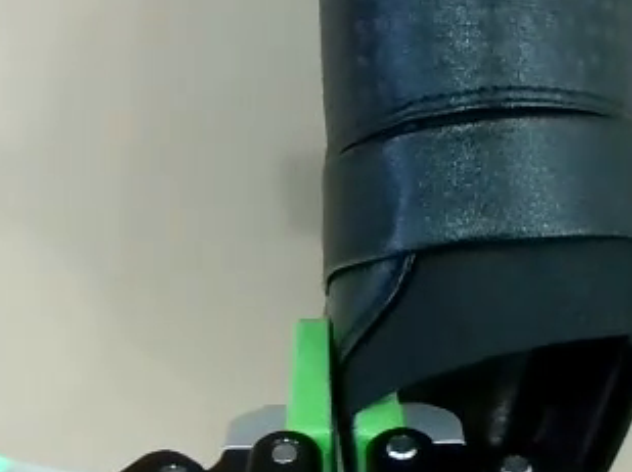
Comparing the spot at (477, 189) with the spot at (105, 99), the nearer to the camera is the spot at (477, 189).
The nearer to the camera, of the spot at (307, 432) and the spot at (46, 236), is the spot at (307, 432).
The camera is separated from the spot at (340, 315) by 125 millimeters.
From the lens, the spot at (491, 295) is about 110 millimeters away.
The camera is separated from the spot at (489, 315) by 110 millimeters.
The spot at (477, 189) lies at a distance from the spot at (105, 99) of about 161 millimeters.
